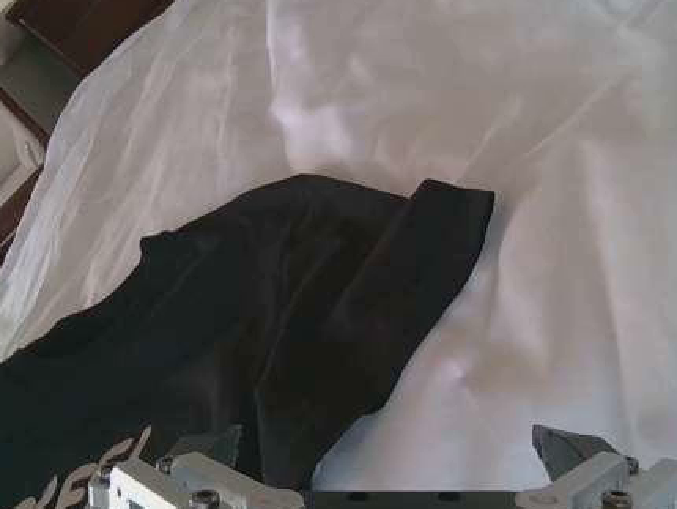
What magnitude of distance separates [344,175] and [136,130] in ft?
1.920

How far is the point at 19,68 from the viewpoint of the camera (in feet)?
9.395

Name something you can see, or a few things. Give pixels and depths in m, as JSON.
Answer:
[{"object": "sleeve", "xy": [366, 276], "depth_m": 0.338}]

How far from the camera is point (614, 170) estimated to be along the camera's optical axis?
261mm

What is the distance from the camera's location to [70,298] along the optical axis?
26.53 inches

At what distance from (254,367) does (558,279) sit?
199mm

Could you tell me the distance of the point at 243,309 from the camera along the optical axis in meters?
0.427

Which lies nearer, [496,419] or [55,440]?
[496,419]

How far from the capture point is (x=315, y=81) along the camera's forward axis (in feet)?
1.780

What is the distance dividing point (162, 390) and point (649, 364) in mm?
328

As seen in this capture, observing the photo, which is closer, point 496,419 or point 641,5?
point 496,419

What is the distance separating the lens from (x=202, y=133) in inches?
26.98

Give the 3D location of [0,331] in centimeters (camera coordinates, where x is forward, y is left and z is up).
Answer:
(82.6, 44.9, -10.4)

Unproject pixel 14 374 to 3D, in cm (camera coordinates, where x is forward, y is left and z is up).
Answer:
(55.3, 29.0, -10.8)

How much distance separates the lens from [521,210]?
292 millimetres

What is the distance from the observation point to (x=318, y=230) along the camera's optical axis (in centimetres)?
41.6

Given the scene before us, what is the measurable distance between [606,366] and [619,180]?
0.275 feet

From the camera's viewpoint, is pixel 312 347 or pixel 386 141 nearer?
pixel 312 347
